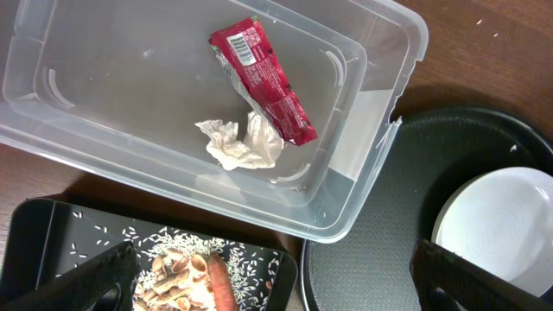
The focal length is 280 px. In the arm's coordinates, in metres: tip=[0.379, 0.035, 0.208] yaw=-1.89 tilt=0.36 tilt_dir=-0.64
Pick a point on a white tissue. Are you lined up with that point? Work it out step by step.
White tissue: pixel (252, 155)
Where the gripper would land: (254, 168)
Error right in the picture ≈ -0.002 m
Error up in the picture ≈ 0.014 m
Picture right, in the arm's axes = (cos(yaw), sin(yaw)) = (cos(-1.89), sin(-1.89)) = (-0.314, -0.949)
Picture up, in the arm's axes = (-sin(yaw), cos(yaw)) = (0.949, -0.314)
Move = error right * picture right + error up * picture up = -0.002 * (-0.314, -0.949) + 0.014 * (0.949, -0.314) = (0.014, -0.002) m
New position = tip + move = (0.379, 0.035) + (0.014, -0.002) = (0.393, 0.033) m
Distance to move = sqrt(0.014^2 + (-0.002)^2) = 0.014 m
Lined up (within 0.02 m)? 0.014 < 0.02, so yes
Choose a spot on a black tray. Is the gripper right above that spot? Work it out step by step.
Black tray: pixel (48, 227)
Where the gripper would land: (254, 168)
Error right in the picture ≈ -0.211 m
Error up in the picture ≈ -0.065 m
Picture right, in the arm's axes = (cos(yaw), sin(yaw)) = (cos(-1.89), sin(-1.89)) = (-0.314, -0.949)
Picture up, in the arm's axes = (-sin(yaw), cos(yaw)) = (0.949, -0.314)
Move = error right * picture right + error up * picture up = -0.211 * (-0.314, -0.949) + (-0.065) * (0.949, -0.314) = (0.005, 0.221) m
New position = tip + move = (0.379, 0.035) + (0.005, 0.221) = (0.384, 0.256) m
Distance to move = sqrt(0.005^2 + 0.221^2) = 0.221 m
Lined up (within 0.02 m)? 0.221 >= 0.02, so no
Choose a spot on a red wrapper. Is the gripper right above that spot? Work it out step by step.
Red wrapper: pixel (240, 44)
Where the gripper would land: (254, 168)
Error right in the picture ≈ -0.012 m
Error up in the picture ≈ 0.120 m
Picture right, in the arm's axes = (cos(yaw), sin(yaw)) = (cos(-1.89), sin(-1.89)) = (-0.314, -0.949)
Picture up, in the arm's axes = (-sin(yaw), cos(yaw)) = (0.949, -0.314)
Move = error right * picture right + error up * picture up = -0.012 * (-0.314, -0.949) + 0.120 * (0.949, -0.314) = (0.118, -0.026) m
New position = tip + move = (0.379, 0.035) + (0.118, -0.026) = (0.497, 0.009) m
Distance to move = sqrt(0.118^2 + (-0.026)^2) = 0.121 m
Lined up (within 0.02 m)? 0.121 >= 0.02, so no
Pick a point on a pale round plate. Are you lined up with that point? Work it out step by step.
Pale round plate: pixel (494, 223)
Where the gripper would land: (254, 168)
Error right in the picture ≈ 0.308 m
Error up in the picture ≈ -0.077 m
Picture right, in the arm's axes = (cos(yaw), sin(yaw)) = (cos(-1.89), sin(-1.89)) = (-0.314, -0.949)
Picture up, in the arm's axes = (-sin(yaw), cos(yaw)) = (0.949, -0.314)
Move = error right * picture right + error up * picture up = 0.308 * (-0.314, -0.949) + (-0.077) * (0.949, -0.314) = (-0.170, -0.268) m
New position = tip + move = (0.379, 0.035) + (-0.170, -0.268) = (0.209, -0.233) m
Distance to move = sqrt((-0.170)^2 + (-0.268)^2) = 0.317 m
Lined up (within 0.02 m)? 0.317 >= 0.02, so no
